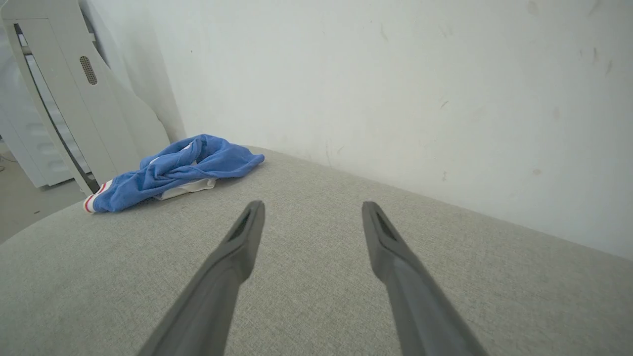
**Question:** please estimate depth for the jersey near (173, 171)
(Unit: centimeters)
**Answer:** Estimated at 36.9 cm.

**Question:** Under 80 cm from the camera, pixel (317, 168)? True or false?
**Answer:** true

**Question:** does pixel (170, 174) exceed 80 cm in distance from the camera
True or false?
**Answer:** false

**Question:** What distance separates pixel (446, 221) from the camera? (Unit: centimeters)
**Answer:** It's about 31.9 cm away.

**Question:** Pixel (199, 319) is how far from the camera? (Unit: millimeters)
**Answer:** Its depth is about 60 mm.

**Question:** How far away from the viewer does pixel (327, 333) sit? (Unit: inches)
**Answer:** The depth is 7.3 in.

